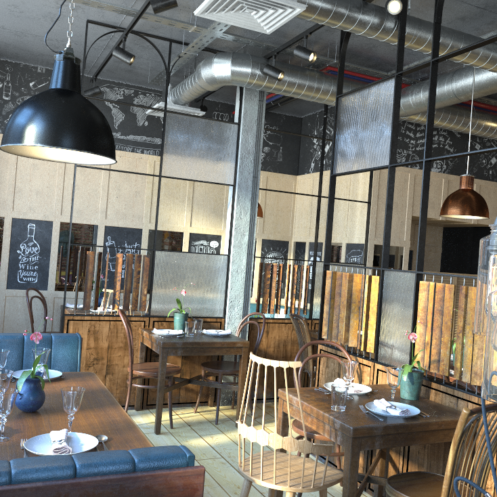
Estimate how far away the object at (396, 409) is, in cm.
296.4
